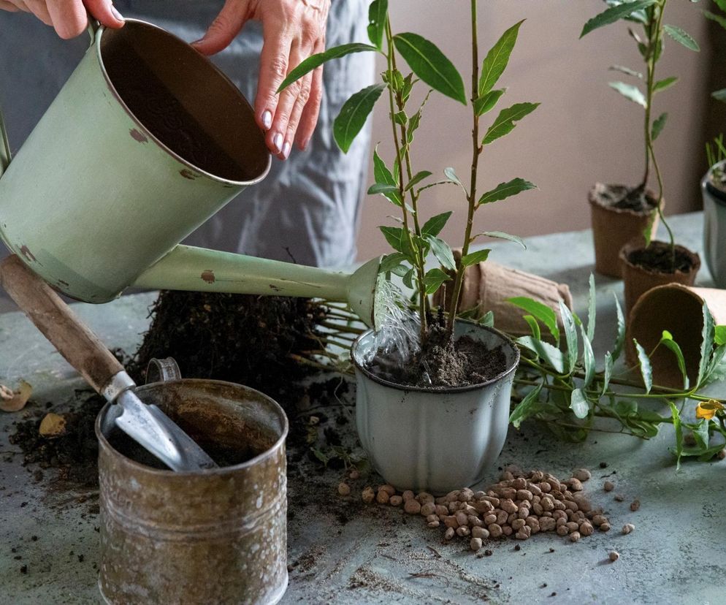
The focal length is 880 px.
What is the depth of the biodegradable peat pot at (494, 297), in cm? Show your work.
Endpoints: (440, 287), (561, 323)
Actual size ~ 16.0 cm
Size in the image = sqrt((561 - 440)**2 + (323 - 287)**2) = 126 px
Depth = focal length * actual size / size in the image = 880 * 16.0 / 126 = 111.7 cm
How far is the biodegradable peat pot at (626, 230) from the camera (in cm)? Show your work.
Endpoints: (620, 184), (620, 279)
Actual size ~ 14.8 cm
Size in the image = 279 - 184 = 95 px
Depth = focal length * actual size / size in the image = 880 * 14.8 / 95 = 137.1 cm
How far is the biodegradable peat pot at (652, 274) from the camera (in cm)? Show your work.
Endpoints: (620, 259), (700, 260)
Actual size ~ 11.2 cm
Size in the image = sqrt((700 - 620)**2 + (260 - 259)**2) = 80 px
Depth = focal length * actual size / size in the image = 880 * 11.2 / 80 = 123.2 cm
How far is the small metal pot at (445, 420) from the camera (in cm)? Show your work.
Endpoints: (459, 319), (458, 489)
Actual size ~ 16.4 cm
Size in the image = sqrt((459 - 458)**2 + (489 - 319)**2) = 170 px
Depth = focal length * actual size / size in the image = 880 * 16.4 / 170 = 84.9 cm
